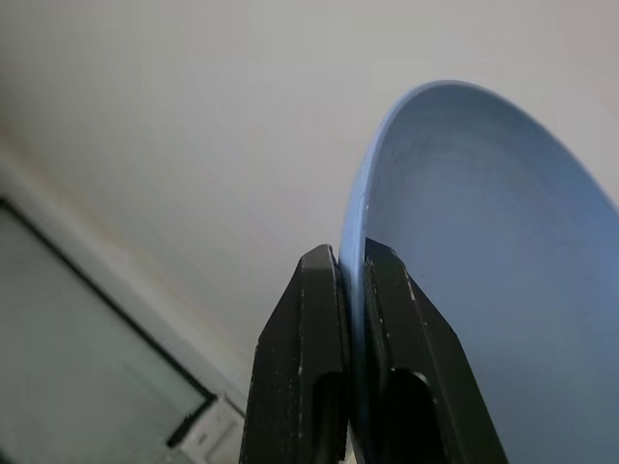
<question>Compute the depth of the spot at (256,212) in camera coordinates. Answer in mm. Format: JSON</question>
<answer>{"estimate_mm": 920}</answer>
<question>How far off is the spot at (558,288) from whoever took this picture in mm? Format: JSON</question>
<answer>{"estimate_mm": 188}</answer>
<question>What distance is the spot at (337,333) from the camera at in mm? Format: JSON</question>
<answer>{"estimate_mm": 65}</answer>
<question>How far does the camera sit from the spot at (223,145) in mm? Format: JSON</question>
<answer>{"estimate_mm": 856}</answer>
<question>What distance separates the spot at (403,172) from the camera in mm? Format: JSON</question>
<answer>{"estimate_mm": 134}</answer>
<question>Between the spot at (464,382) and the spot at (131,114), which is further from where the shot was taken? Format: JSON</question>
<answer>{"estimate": "spot at (131,114)"}</answer>
